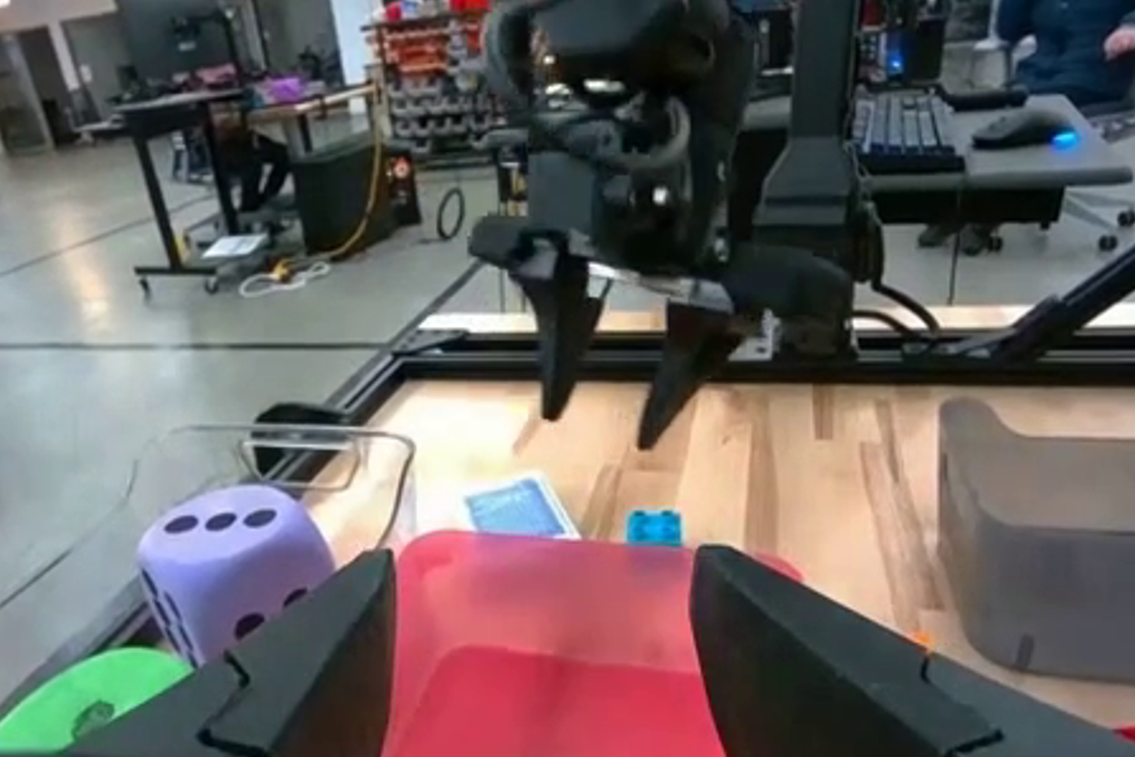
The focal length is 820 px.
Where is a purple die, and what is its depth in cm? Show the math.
Location: (232, 552)
Endpoints: (152, 611), (300, 508)
Span in pixels = sqrt((300 - 152)**2 + (611 - 508)**2) = 180 px
Real span ~ 9.1 cm
Depth = focal length * real span / span in pixels = 820 * 9.1 / 180 = 41.5 cm
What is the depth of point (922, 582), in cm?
43.5
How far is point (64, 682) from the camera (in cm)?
32.7
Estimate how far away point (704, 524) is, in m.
0.510
